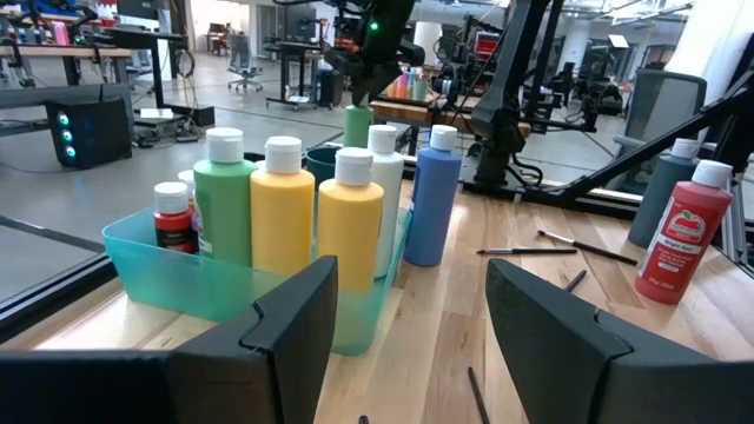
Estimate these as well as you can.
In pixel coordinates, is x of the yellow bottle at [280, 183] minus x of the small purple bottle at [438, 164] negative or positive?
Negative
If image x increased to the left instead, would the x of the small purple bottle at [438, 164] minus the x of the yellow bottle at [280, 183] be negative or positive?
Negative
